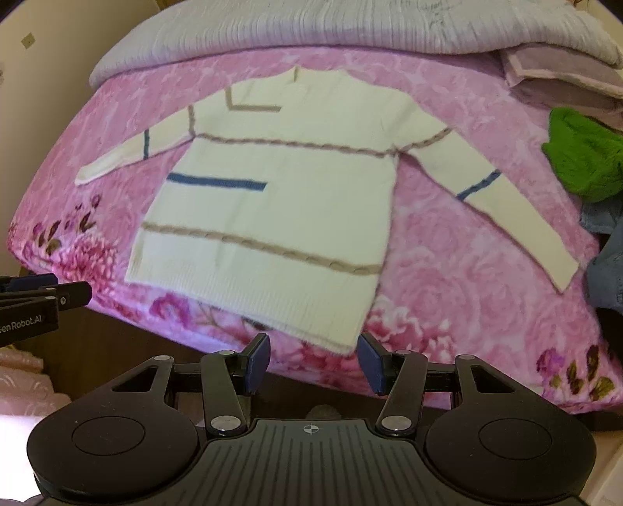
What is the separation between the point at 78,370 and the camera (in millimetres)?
1008

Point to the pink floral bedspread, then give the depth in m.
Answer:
[447,249], 0.427 m

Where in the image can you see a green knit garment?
(584,155)

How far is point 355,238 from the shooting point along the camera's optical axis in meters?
0.437

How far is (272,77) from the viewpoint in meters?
0.631

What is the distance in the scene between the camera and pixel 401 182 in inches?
18.99

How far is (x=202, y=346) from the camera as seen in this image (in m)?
0.453

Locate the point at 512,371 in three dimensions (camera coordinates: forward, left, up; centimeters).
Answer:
(34.6, -30.5, -15.0)

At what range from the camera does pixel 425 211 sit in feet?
1.496

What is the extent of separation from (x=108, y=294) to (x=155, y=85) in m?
0.748

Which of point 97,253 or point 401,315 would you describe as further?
point 97,253

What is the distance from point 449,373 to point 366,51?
875mm

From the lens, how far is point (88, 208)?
56.3 centimetres

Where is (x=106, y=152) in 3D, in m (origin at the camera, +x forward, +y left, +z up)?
(0.641, 0.597, 0.349)

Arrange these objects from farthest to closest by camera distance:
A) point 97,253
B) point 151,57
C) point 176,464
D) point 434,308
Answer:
point 151,57
point 97,253
point 434,308
point 176,464

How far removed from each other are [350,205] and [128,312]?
1.493 ft

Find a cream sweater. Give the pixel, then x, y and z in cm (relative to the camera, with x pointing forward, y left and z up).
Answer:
(272, 217), at (46.8, 6.3, 8.9)

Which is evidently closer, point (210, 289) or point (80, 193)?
point (210, 289)

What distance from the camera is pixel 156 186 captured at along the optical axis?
55.1 cm

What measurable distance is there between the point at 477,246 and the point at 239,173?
44.3 cm
